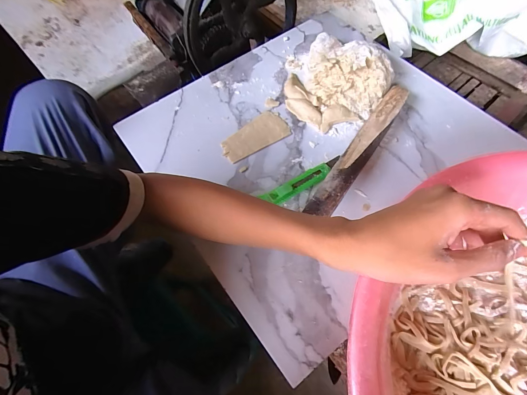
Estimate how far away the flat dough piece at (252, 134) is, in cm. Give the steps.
Opposite edges: (223, 155), (283, 120)
Real span ≈ 11.2 cm
Span in the image = √((283 − 223)² + (155 − 120)²) = 69 px
Focal length ≈ 280 px
Depth = focal length × real span ÷ span in the image = 280 × 11.2 ÷ 69 = 45.4 cm
